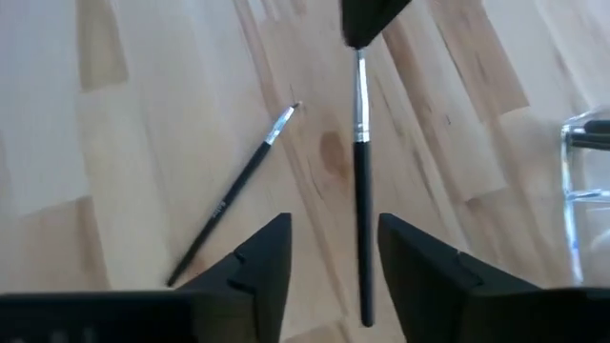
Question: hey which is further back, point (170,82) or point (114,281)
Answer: Point (170,82).

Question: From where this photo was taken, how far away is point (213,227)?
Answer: Around 19.3 centimeters.

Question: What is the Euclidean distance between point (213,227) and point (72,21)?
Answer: Around 17.6 centimeters.

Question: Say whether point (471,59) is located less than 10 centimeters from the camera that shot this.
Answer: No.

